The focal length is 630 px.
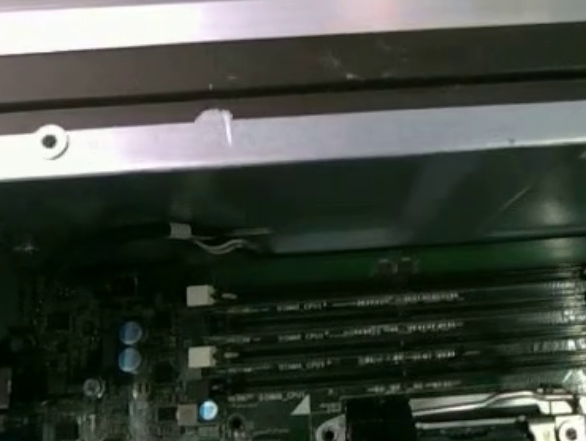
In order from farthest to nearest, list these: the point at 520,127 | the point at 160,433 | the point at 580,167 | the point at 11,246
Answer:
the point at 160,433, the point at 11,246, the point at 580,167, the point at 520,127

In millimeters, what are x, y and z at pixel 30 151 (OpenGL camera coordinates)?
(-36, 10, -90)

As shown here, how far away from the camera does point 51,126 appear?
0.091m

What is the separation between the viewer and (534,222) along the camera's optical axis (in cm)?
20.7

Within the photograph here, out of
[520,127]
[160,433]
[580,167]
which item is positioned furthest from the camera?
[160,433]

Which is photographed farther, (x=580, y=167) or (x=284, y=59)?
(x=580, y=167)

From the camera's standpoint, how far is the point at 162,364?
23.0cm

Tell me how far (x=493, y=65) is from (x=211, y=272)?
164mm

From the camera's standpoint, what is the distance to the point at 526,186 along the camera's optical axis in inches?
6.18

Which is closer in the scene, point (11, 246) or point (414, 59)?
point (414, 59)

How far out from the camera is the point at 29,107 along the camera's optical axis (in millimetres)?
91

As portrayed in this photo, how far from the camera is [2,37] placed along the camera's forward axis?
0.927ft

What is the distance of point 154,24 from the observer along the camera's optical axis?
281 mm

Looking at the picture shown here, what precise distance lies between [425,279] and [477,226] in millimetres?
32

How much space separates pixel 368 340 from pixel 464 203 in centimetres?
7.3

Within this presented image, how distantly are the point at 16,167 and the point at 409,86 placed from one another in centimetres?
5.6

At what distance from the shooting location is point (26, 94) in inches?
3.58

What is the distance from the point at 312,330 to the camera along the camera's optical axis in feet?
0.747

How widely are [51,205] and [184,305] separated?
8.6 centimetres

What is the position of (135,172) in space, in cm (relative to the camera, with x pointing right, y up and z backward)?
(-2.2, 0.7, -8.9)

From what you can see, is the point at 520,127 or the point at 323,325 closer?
the point at 520,127

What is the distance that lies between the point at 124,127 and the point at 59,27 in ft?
0.725

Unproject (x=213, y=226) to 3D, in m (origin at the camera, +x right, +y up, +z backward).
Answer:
(-0.024, -0.001, -0.198)
